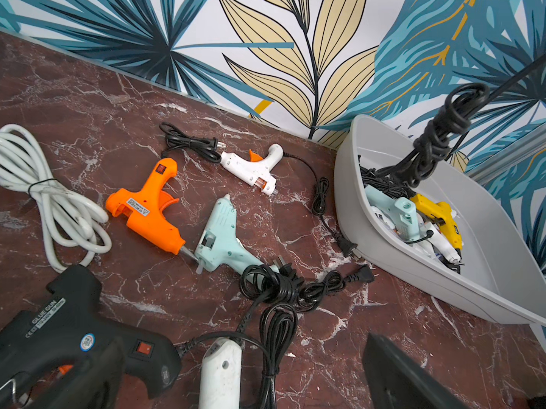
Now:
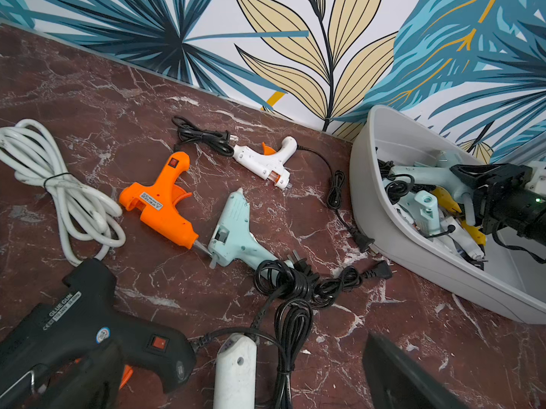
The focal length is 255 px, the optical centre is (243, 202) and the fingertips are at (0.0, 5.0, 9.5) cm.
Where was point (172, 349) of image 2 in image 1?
[157, 354]
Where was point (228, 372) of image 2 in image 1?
[213, 376]
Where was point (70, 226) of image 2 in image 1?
[55, 232]
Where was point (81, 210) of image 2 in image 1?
[66, 216]
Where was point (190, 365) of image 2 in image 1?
[175, 370]
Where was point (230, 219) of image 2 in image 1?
[216, 225]
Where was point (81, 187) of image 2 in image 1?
[67, 193]
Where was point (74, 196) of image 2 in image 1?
[59, 202]
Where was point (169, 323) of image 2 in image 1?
[155, 329]
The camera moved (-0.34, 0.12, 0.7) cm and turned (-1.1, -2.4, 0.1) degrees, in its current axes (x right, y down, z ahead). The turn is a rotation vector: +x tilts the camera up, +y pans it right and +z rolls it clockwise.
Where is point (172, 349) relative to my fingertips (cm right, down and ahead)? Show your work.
Match in image 1: (157, 354)
Lens distortion: small
Without the rotation = (157, 354) rotated by (1.1, 2.4, -0.1) degrees = (170, 346)
Shift in y = 346 - 349 = -3 px, too small to triangulate
Depth by eye ≈ 21.5 cm
Right of the camera ≈ -6.1 cm
Down from the camera ≈ 11.7 cm
From the fingertips = (right, down, depth) - fingertips = (-6.1, 11.7, 21.5) - (0.0, 5.0, 9.5) = (-6.1, 6.7, 12.0) cm
If I closed now, would that point be between the fingertips? no
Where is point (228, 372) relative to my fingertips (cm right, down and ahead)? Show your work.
Match in image 1: (213, 376)
Lens distortion: small
Without the rotation = (213, 376) rotated by (1.1, 2.4, -0.1) degrees = (224, 368)
Shift in x = 224 - 228 = -4 px, too small to triangulate
Depth by eye ≈ 21.8 cm
Right of the camera ≈ -1.4 cm
Down from the camera ≈ 13.7 cm
From the fingertips = (right, down, depth) - fingertips = (-1.4, 13.7, 21.8) - (0.0, 5.0, 9.5) = (-1.4, 8.7, 12.3) cm
If I closed now, would that point be between the fingertips? no
